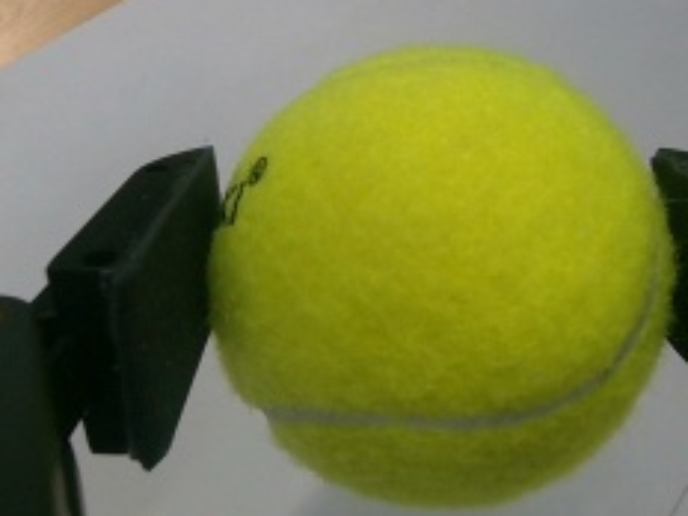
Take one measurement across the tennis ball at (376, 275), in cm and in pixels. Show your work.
True size ≈ 7.0 cm
Edges: (212, 275), (674, 275)
Size in pixels = 674 - 212 = 462 px
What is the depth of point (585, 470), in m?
0.20
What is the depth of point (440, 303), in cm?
8.1
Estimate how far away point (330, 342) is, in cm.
8.5
